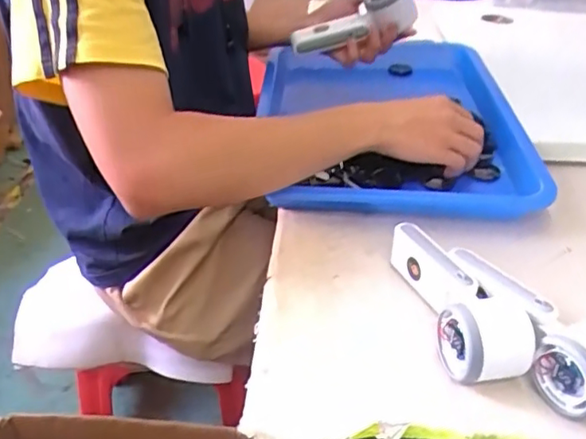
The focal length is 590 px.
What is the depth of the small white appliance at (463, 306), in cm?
48.9
